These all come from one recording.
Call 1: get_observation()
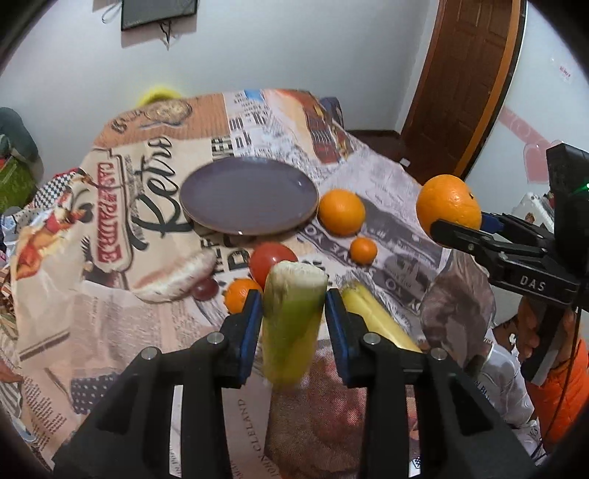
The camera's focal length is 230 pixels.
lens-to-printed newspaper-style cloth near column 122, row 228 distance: 9.7 inches.
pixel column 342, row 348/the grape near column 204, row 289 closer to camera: Pixel column 342, row 348.
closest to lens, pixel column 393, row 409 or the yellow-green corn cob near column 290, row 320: Pixel column 393, row 409.
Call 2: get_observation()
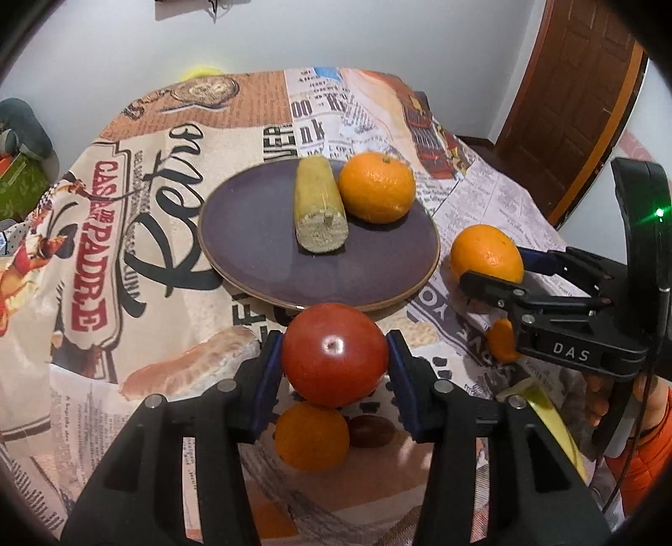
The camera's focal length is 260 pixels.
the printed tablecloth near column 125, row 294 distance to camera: 5.9 inches.
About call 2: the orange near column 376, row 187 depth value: 7.5 inches.
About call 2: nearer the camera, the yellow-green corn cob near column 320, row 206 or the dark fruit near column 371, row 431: The dark fruit.
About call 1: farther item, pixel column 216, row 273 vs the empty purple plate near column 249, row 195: The empty purple plate near column 249, row 195.
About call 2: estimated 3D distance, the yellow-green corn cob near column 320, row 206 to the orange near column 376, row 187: 2.0 inches.
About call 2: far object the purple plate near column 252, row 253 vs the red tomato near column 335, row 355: The purple plate.
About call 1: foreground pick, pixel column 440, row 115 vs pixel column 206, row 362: Pixel column 206, row 362.
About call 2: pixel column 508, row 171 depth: 62.3 inches.
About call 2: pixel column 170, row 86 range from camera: 12.6 inches.
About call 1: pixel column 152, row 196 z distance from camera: 11.5 inches.
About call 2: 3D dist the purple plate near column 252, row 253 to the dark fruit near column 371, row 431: 5.5 inches.
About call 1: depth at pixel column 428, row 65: 51.7 inches.
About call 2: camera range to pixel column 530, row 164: 56.2 inches.
